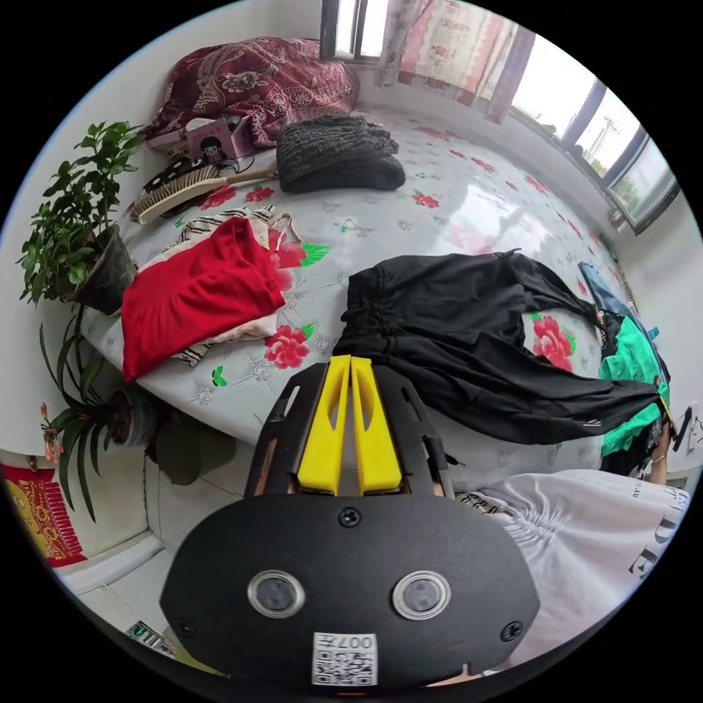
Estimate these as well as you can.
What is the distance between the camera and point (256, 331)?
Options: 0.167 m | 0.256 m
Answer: 0.256 m
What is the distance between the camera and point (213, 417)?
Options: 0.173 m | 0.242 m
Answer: 0.242 m
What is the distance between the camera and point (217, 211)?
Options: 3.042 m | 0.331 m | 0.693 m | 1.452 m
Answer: 0.331 m
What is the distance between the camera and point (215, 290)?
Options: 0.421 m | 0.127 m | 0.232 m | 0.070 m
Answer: 0.232 m
